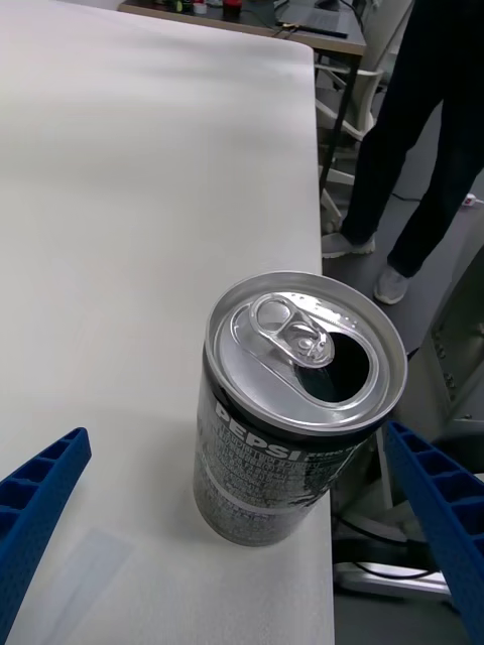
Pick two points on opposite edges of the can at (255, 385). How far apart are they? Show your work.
Actual span ≈ 4.8 cm
Edges: (204, 345), (349, 461)
Span in the image = √((349 - 204)² + (461 - 345)²) = 186 px
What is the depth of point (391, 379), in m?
0.100
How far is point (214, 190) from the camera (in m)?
0.340
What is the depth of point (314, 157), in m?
0.407
